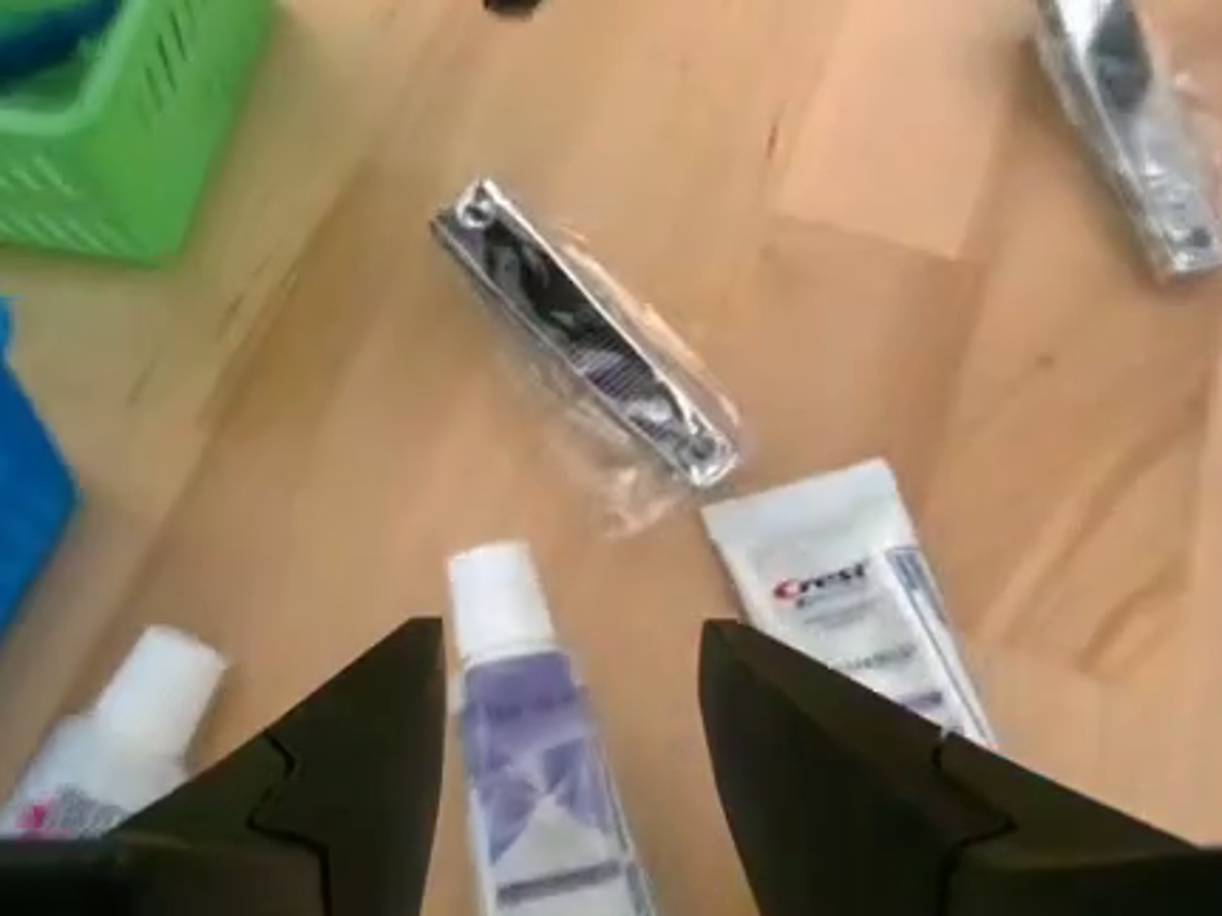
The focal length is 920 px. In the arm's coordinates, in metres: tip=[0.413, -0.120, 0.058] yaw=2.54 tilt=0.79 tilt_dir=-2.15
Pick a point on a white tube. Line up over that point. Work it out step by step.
White tube: pixel (817, 545)
Going straight down, the gripper lands at: (567, 733)
Gap right in the image ≈ 0.046 m
Gap up in the image ≈ 0.035 m
Image right, in the arm's axes = (cos(yaw), sin(yaw)) = (cos(2.54), sin(2.54)) = (-0.824, 0.566)
Image up, in the arm's axes = (-sin(yaw), cos(yaw)) = (-0.566, -0.824)
Move = gap right × image right + gap up × image up = 0.046 × (-0.824, 0.566) + 0.035 × (-0.566, -0.824) = (-0.058, -0.003) m
Goal = tip + move = (0.413, -0.120) + (-0.058, -0.003) = (0.355, -0.123) m
Length of the move = √((-0.058)² + (-0.003)²) = 0.058 m
Lined up already (within 0.02 m)? 0.058 ≥ 0.02, so no
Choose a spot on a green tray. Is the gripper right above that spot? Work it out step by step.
Green tray: pixel (69, 163)
Going straight down, the gripper lands at: (567, 733)
Gap right in the image ≈ -0.087 m
Gap up in the image ≈ 0.095 m
Image right, in the arm's axes = (cos(yaw), sin(yaw)) = (cos(2.54), sin(2.54)) = (-0.824, 0.566)
Image up, in the arm's axes = (-sin(yaw), cos(yaw)) = (-0.566, -0.824)
Move = gap right × image right + gap up × image up = -0.087 × (-0.824, 0.566) + 0.095 × (-0.566, -0.824) = (0.018, -0.128) m
Goal = tip + move = (0.413, -0.120) + (0.018, -0.128) = (0.431, -0.248) m
Length of the move = √(0.018² + (-0.128)²) = 0.129 m
Lined up (within 0.02 m)? 0.129 ≥ 0.02, so no
